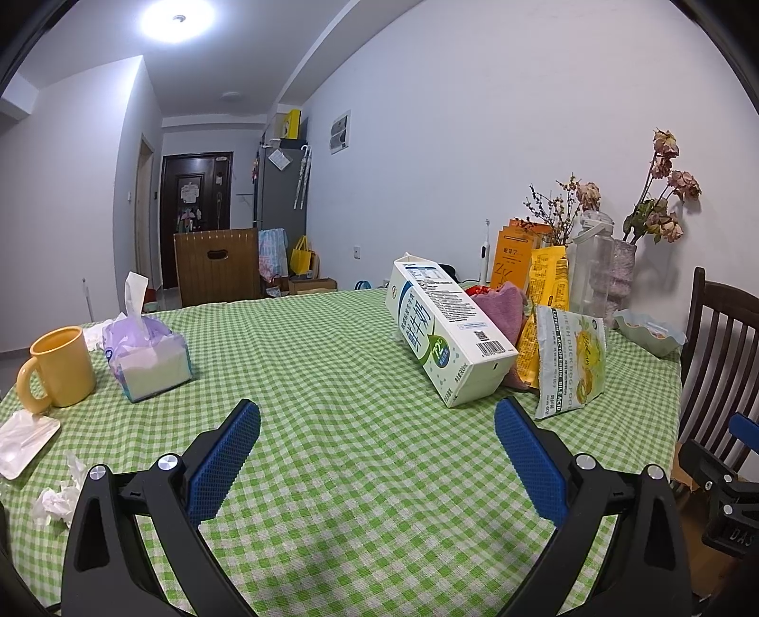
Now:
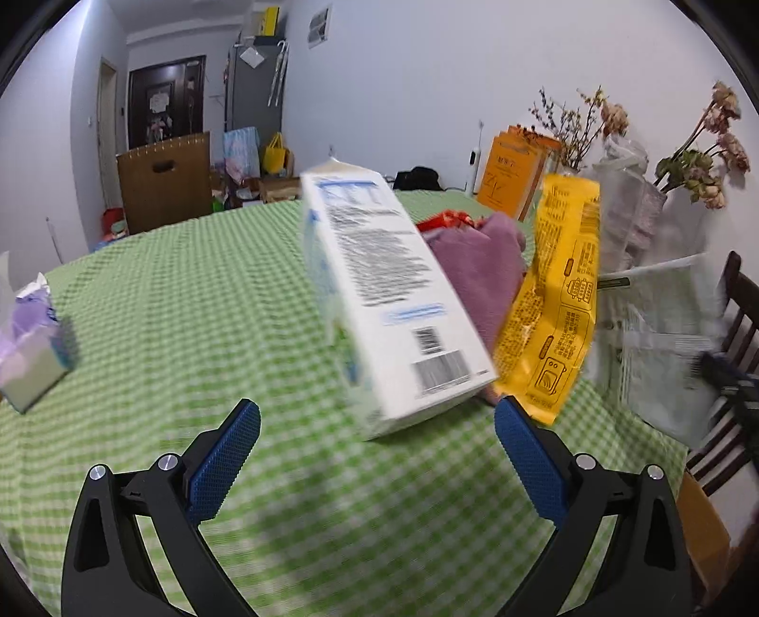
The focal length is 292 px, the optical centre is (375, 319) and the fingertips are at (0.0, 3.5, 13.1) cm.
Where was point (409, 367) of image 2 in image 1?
[475, 345]
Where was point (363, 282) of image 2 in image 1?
[444, 312]
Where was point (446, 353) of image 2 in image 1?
[491, 340]
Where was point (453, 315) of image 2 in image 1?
[491, 327]
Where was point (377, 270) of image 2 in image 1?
[450, 308]
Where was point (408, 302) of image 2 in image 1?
[468, 321]
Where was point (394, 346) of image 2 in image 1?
[466, 337]
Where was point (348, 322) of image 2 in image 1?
[439, 331]
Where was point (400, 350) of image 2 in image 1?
[469, 338]
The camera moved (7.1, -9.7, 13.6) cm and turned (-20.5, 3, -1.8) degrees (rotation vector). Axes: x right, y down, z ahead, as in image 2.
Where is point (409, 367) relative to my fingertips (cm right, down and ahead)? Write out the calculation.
Same point in image 1: (475, 345)
Lens distortion: small
Corrected for the turn = (475, 345) rotated by (20.5, -3, 1.8) degrees = (462, 242)
Shift in y = 242 - 367 = -125 px
Pixels from centre = 242 - 319 = -77 px
Depth = (focal length * move down - pixels from centre * move ahead) / shift = (292 * (-9.7) - (-77) * 13.6) / (-125) = (-2832.4 - (-1047.2)) / (-125) = -1785.2 / (-125) = 14.3 cm
Right of the camera = (x - centre x) * depth / focal length = (409 - 375) * 14.3 / 292 = 1.7 cm
Down from the camera = (y - centre y) * depth / focal length = (367 - 319) * 14.3 / 292 = 2.4 cm
From the fingertips = (right, down, depth) - fingertips = (1.7, 2.4, 14.3) - (0.0, 3.5, 13.1) = (1.7, -1.1, 1.2) cm
Would closing now pinch that exact spot? maybe
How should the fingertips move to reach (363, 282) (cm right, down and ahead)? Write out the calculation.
Same point in image 1: (444, 312)
Lens distortion: small
Corrected for the turn = (444, 312) rotated by (20.5, -3, 1.8) degrees = (434, 205)
Shift in y = 205 - 282 = -77 px
Pixels from centre = 205 - 319 = -114 px
Depth = (focal length * move down - pixels from centre * move ahead) / shift = (292 * (-9.7) - (-114) * 13.6) / (-77) = (-2832.4 - (-1550.4)) / (-77) = -1282 / (-77) = 16.6 cm
Right of the camera = (x - centre x) * depth / focal length = (363 - 375) * 16.6 / 292 = -0.7 cm
Down from the camera = (y - centre y) * depth / focal length = (282 - 319) * 16.6 / 292 = -2.1 cm
From the fingertips = (right, down, depth) - fingertips = (-0.7, -2.1, 16.6) - (0.0, 3.5, 13.1) = (-0.7, -5.6, 3.5) cm
Would closing now pinch that exact spot? no
